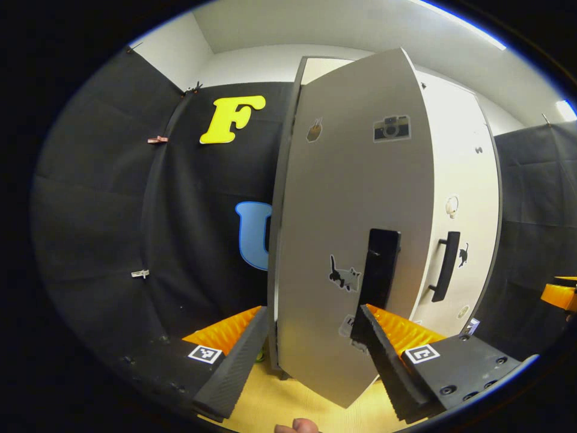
At what distance from the camera does pixel (x=253, y=313) appear in m?
0.130 metres
Of the two, pixel (x=399, y=217) and pixel (x=247, y=146), which one is farther back?
Pixel (x=247, y=146)
what's the real distance pixel (x=253, y=313) to pixel (x=399, y=217)
[m]
0.171 metres
Estimate, in the real 3D scene, the distance from pixel (x=378, y=189) to pixel (x=247, y=146). [m]
0.753 metres
How far off is pixel (x=319, y=193) from whoever took this picture in m?
0.289 metres
